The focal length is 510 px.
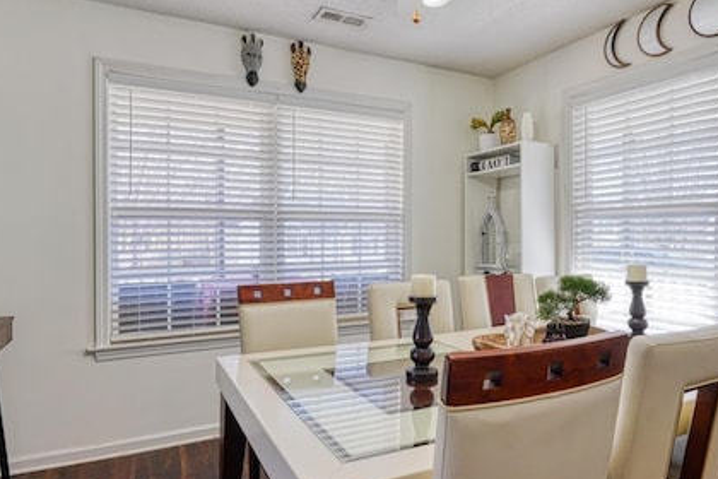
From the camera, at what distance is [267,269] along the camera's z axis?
3392 mm

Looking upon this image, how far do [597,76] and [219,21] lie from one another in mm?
2395

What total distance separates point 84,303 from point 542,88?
10.7 ft

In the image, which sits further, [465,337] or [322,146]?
[322,146]

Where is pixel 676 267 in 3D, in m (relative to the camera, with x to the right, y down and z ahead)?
(1.77, 0.16, 2.68)

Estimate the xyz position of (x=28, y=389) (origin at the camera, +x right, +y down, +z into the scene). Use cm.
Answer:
(-174, 79, 284)

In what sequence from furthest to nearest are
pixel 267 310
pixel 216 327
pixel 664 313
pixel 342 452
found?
1. pixel 216 327
2. pixel 664 313
3. pixel 267 310
4. pixel 342 452

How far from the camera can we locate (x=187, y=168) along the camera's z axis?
3.18m

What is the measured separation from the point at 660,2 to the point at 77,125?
3319 millimetres

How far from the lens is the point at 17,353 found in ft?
9.26

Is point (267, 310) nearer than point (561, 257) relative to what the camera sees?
Yes

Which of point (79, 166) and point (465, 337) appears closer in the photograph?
point (465, 337)

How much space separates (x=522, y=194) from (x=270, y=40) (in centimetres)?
195

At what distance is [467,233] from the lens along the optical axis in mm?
3923

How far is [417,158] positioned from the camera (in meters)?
3.83

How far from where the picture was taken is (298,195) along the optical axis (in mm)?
3481

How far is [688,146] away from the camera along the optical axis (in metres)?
2.62

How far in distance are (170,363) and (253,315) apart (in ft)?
3.89

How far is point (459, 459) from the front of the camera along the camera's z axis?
0.87 meters

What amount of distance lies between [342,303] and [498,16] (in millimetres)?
2115

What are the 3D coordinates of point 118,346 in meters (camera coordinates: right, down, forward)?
(-1.35, 0.61, 3.00)

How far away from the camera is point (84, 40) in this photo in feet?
9.62

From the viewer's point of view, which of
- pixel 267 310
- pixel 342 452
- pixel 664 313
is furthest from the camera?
pixel 664 313
